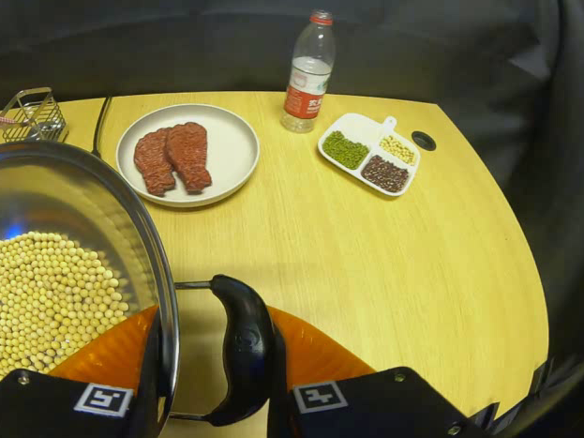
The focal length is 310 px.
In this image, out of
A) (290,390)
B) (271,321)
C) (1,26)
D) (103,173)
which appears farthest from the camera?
(1,26)

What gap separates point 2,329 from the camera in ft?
0.411

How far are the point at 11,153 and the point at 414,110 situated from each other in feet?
2.395

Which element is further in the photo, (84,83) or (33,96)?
(84,83)

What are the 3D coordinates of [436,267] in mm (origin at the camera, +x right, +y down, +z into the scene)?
(209, 81, 389)

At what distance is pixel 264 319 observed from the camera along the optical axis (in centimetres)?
12.1

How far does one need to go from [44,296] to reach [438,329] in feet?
1.377

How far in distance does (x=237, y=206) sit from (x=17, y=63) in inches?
20.70

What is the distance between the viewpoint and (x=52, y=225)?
7.00 inches

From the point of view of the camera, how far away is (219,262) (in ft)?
1.139

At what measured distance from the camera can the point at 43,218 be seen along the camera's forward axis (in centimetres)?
17.4

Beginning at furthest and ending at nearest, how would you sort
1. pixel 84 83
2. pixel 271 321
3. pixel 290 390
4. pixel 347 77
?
pixel 347 77, pixel 84 83, pixel 271 321, pixel 290 390

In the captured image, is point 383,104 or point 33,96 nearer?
point 33,96

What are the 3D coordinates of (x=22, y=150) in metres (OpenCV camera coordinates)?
(-0.187, -0.052, 0.143)

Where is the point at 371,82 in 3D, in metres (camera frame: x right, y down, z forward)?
(0.195, -0.326, 0.588)

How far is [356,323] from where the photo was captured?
13.04 inches

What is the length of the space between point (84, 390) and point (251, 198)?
0.363m

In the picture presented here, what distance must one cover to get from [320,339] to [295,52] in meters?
0.426

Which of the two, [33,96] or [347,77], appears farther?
[347,77]

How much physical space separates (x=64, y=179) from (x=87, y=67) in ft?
1.422

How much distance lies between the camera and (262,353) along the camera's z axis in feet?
0.353

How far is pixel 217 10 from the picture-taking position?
0.387m

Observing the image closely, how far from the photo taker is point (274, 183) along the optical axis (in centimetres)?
42.9
